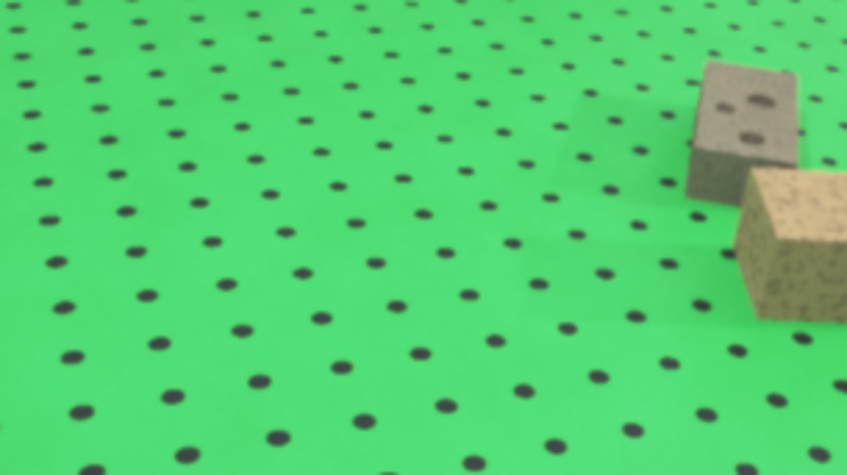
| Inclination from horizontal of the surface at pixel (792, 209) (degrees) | 0 |
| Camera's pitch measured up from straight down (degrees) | 56 |
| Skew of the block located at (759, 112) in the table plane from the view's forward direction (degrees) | 12 |
